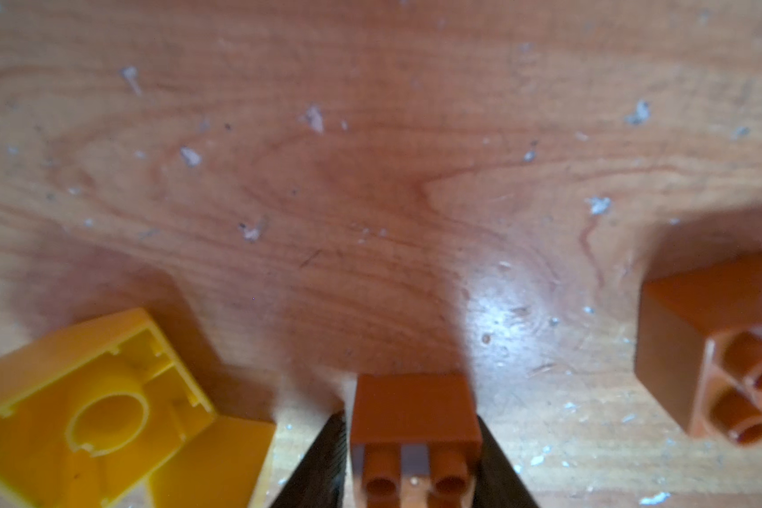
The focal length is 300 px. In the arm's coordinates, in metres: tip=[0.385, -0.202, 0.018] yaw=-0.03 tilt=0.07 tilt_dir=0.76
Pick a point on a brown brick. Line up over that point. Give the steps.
Brown brick: pixel (412, 402)
Where the gripper would land: (399, 428)
Gap right in the picture ~ 0.003 m
Gap up in the picture ~ 0.020 m
Picture right, in the arm's axes = (cos(yaw), sin(yaw)) = (cos(-0.03), sin(-0.03)) = (1.000, -0.030)
Picture up, in the arm's axes = (-sin(yaw), cos(yaw)) = (0.030, 1.000)
Move = gap right * picture right + gap up * picture up = 0.003 * (1.000, -0.030) + 0.020 * (0.030, 1.000) = (0.004, 0.020) m
Goal = tip + move = (0.385, -0.202) + (0.004, 0.020) = (0.389, -0.182) m
Distance to move = sqrt(0.004**2 + 0.020**2) = 0.02040 m
Lined up already (within 0.02 m)? 0.02040 >= 0.02, so no
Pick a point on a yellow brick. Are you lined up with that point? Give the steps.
Yellow brick: pixel (88, 415)
Where the gripper would land: (399, 428)
Gap right in the picture ~ -0.068 m
Gap up in the picture ~ 0.030 m
Picture right, in the arm's axes = (cos(yaw), sin(yaw)) = (cos(-0.03), sin(-0.03)) = (1.000, -0.030)
Picture up, in the arm's axes = (-sin(yaw), cos(yaw)) = (0.030, 1.000)
Move = gap right * picture right + gap up * picture up = -0.068 * (1.000, -0.030) + 0.030 * (0.030, 1.000) = (-0.067, 0.032) m
Goal = tip + move = (0.385, -0.202) + (-0.067, 0.032) = (0.318, -0.170) m
Distance to move = sqrt((-0.067)**2 + 0.032**2) = 0.074 m
Lined up (within 0.02 m)? 0.074 >= 0.02, so no
